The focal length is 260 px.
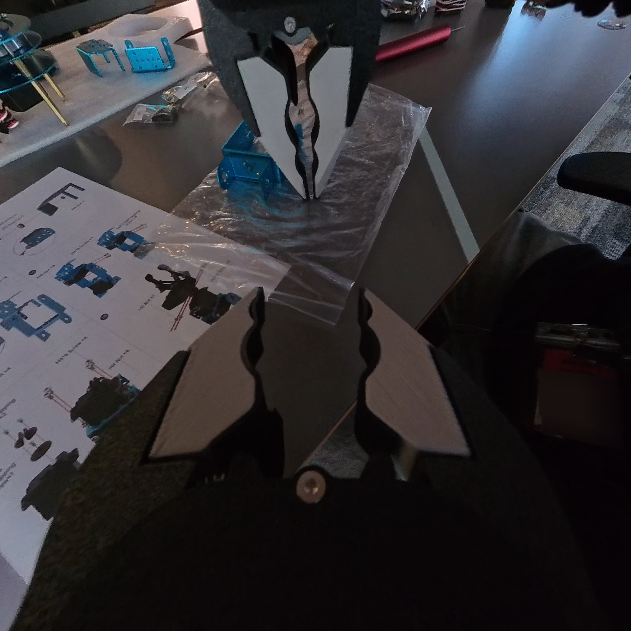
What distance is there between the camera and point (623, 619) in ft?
0.506

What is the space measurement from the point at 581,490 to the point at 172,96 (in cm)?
57.2

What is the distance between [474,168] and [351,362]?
0.224 metres

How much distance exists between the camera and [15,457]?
143 mm

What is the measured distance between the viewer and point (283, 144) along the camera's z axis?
18.6cm

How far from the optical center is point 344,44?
142 millimetres

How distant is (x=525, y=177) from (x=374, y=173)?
134 mm

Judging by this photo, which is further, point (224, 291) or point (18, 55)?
point (18, 55)

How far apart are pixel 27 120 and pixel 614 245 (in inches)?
68.97

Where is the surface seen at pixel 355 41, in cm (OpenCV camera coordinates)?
(2.1, -14.5, 14.1)

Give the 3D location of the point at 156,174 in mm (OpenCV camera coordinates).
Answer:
(-159, -141, 265)

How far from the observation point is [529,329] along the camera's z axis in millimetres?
303

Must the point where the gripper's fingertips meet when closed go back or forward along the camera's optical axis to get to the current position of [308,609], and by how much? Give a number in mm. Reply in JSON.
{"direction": "back", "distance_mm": 115}

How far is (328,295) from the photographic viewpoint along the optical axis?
18.8cm

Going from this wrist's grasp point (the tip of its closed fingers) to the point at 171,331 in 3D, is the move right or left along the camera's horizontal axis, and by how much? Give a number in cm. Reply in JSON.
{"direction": "left", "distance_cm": 9.7}

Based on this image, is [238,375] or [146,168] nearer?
[238,375]

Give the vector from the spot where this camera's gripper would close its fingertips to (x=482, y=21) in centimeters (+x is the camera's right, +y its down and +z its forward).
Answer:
(26.1, -44.5, 26.1)

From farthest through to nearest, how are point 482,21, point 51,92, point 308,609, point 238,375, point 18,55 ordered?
1. point 482,21
2. point 51,92
3. point 18,55
4. point 238,375
5. point 308,609

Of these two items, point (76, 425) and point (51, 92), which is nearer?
point (76, 425)

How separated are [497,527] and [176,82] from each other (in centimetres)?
52.5

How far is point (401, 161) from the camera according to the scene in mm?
256

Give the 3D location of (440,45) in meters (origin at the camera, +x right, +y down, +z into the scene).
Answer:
(0.175, -0.380, 0.372)

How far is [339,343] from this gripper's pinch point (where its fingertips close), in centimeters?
4.0

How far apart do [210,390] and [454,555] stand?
65mm

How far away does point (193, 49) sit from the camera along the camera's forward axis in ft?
1.312

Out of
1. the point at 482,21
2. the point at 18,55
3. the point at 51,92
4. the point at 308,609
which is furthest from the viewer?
the point at 482,21

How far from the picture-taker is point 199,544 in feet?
0.144
